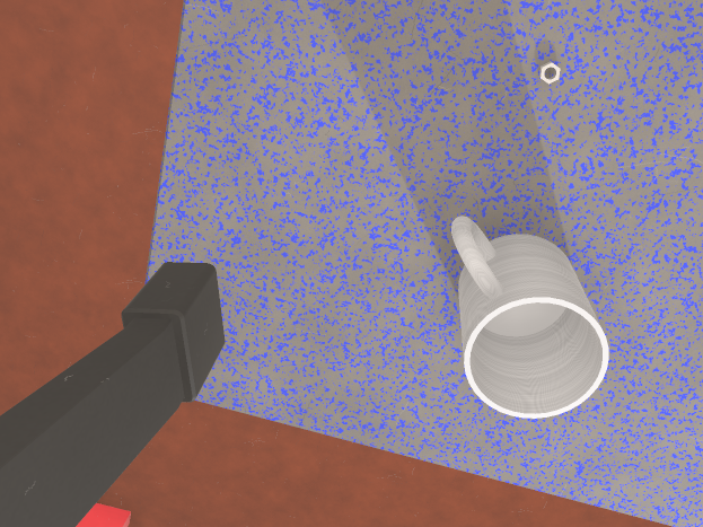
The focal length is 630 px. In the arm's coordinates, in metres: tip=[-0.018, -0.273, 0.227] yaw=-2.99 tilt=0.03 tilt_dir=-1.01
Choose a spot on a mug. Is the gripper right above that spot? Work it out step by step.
Mug: pixel (527, 339)
Where the gripper would land: (446, 96)
Error right in the picture ≈ 0.057 m
Error up in the picture ≈ -0.147 m
Picture right, in the arm's axes = (cos(yaw), sin(yaw)) = (cos(-2.99), sin(-2.99)) = (-0.989, -0.151)
Picture up, in the arm's axes = (-sin(yaw), cos(yaw)) = (0.151, -0.989)
Move = error right · picture right + error up · picture up = 0.057 · (-0.989, -0.151) + (-0.147) · (0.151, -0.989) = (-0.079, 0.137) m
Target = tip + move = (-0.018, -0.273) + (-0.079, 0.137) = (-0.097, -0.136) m
Distance to move = √((-0.079)² + 0.137²) = 0.158 m
Lined up (within 0.02 m)? 0.158 ≥ 0.02, so no
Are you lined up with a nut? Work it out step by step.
Nut: pixel (555, 75)
Where the gripper would land: (446, 96)
Error right in the picture ≈ 0.058 m
Error up in the picture ≈ 0.013 m
Picture right, in the arm's axes = (cos(yaw), sin(yaw)) = (cos(-2.99), sin(-2.99)) = (-0.989, -0.151)
Picture up, in the arm's axes = (-sin(yaw), cos(yaw)) = (0.151, -0.989)
Move = error right · picture right + error up · picture up = 0.058 · (-0.989, -0.151) + 0.013 · (0.151, -0.989) = (-0.055, -0.022) m
Target = tip + move = (-0.018, -0.273) + (-0.055, -0.022) = (-0.073, -0.295) m
Distance to move = √((-0.055)² + (-0.022)²) = 0.059 m
Lined up (within 0.02 m)? 0.059 ≥ 0.02, so no
